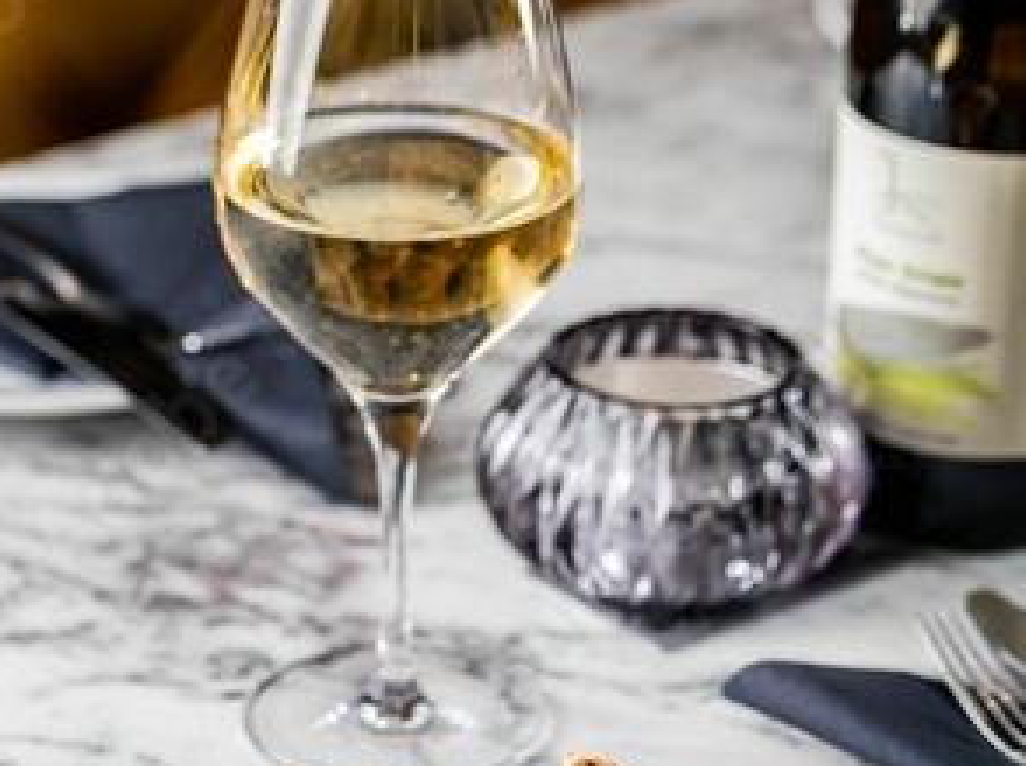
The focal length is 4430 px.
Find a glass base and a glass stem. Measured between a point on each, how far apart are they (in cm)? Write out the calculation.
Glass base: pixel (404, 718), depth ≈ 121.0 cm
Glass stem: pixel (393, 613), depth ≈ 120.6 cm
Difference across the image ≈ 2.9 cm
Depth difference = 121.0 - 120.6 = 0.4 cm
Straight-line distance = √(difference across the image² + depth difference²) = √(2.9² + 0.4²) = 2.9 cm
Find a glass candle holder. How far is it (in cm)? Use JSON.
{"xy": [674, 463], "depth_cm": 124.0}
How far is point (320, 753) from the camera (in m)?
1.19
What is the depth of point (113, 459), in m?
1.35
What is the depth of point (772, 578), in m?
1.26
